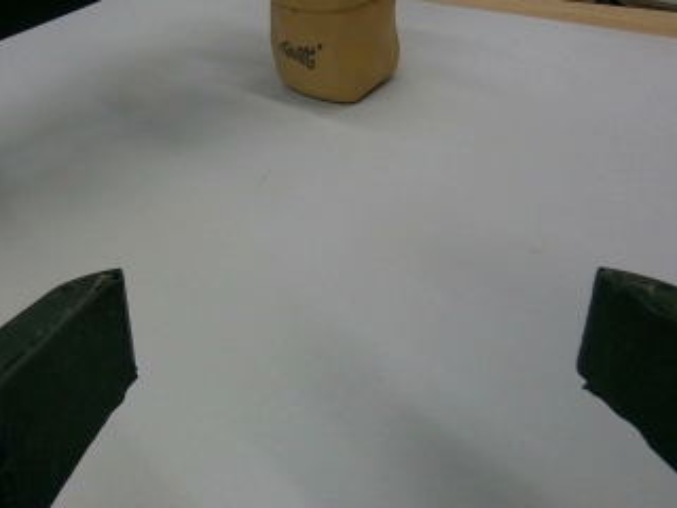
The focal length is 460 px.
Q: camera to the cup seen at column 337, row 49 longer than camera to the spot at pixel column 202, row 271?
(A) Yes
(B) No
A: A
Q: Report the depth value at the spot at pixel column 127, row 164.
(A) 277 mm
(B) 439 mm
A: A
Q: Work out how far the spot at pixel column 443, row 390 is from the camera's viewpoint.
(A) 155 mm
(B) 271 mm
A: A
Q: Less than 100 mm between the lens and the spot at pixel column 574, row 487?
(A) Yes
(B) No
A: B
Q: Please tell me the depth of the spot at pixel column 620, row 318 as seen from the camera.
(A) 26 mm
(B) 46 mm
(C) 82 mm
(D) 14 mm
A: C
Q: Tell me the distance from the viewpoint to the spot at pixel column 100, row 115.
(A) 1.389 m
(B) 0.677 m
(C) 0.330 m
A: C
